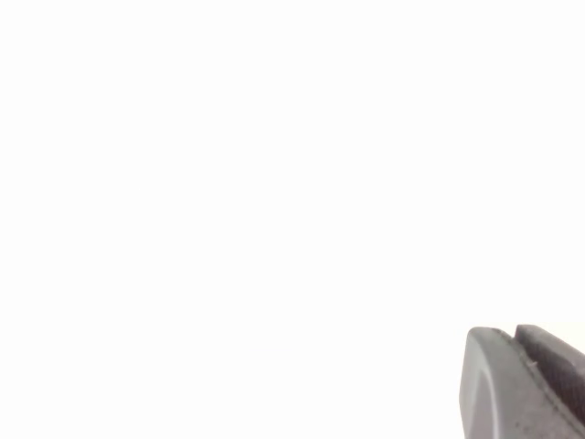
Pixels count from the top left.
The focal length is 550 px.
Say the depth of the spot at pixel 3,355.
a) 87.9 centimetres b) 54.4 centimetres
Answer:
b)
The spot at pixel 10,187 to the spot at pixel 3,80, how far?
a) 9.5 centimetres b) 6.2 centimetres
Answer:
a)
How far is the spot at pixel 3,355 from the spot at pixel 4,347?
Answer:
0.9 centimetres
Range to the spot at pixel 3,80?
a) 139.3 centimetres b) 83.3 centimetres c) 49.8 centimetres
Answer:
c)
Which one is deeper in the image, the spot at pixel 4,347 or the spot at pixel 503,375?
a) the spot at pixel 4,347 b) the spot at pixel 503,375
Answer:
a)
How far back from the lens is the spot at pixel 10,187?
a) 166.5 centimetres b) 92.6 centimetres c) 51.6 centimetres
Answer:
c)
